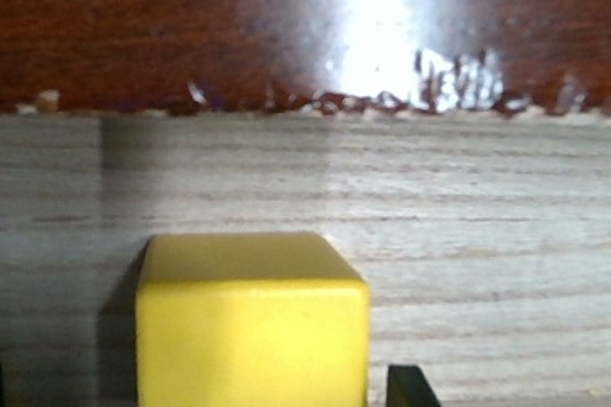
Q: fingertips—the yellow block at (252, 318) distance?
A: 3.7 centimeters
